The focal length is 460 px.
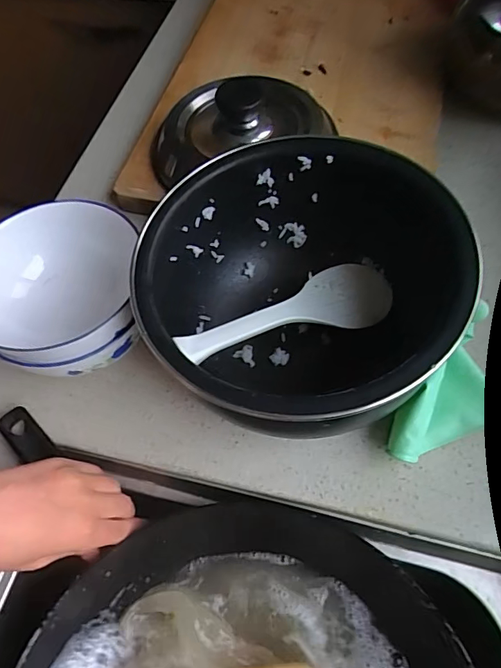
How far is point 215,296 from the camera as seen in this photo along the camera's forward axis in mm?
433

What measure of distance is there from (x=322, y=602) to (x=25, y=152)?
58.73 inches

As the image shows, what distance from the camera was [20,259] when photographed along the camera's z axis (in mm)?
378

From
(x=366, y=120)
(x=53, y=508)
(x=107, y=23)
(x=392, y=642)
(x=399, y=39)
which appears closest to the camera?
(x=53, y=508)

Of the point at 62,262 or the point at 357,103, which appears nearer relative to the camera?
the point at 62,262

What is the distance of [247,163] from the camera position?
0.374 m

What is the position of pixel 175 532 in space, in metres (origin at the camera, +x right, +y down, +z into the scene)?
(-0.061, 0.161, 0.376)

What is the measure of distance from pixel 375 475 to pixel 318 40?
1.855 ft

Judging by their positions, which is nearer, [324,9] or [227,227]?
[227,227]

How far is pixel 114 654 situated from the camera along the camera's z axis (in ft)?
1.179

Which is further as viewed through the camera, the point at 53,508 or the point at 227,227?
the point at 227,227

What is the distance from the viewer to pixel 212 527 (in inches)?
15.01

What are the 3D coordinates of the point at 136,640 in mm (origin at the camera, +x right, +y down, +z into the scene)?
(-89, 240, 363)

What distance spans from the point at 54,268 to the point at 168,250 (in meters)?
0.098

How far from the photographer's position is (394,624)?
35.2cm

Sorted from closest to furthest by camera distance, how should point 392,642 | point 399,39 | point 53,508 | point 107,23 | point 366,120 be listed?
point 53,508 < point 392,642 < point 366,120 < point 399,39 < point 107,23

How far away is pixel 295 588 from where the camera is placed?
1.231 feet

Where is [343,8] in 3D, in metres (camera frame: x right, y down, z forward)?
(0.130, -0.457, 0.649)

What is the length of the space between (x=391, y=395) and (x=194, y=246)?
0.732ft

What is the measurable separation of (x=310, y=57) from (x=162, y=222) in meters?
0.401

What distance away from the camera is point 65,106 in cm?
118.8

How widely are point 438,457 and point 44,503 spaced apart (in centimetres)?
29.5

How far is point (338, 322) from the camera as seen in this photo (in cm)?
38.7
